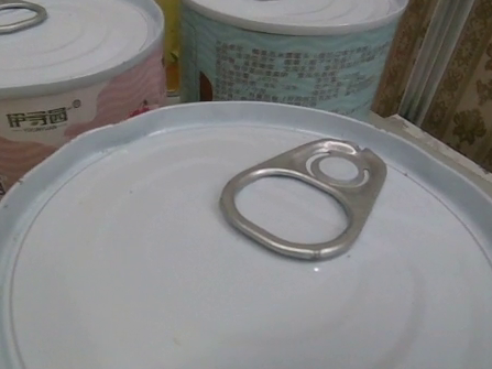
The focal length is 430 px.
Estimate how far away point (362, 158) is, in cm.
10.0
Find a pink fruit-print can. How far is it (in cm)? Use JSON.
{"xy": [0, 67], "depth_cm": 9.8}
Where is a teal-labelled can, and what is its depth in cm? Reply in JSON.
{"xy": [308, 42], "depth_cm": 11.7}
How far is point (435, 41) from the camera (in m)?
0.795
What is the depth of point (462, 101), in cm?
81.1
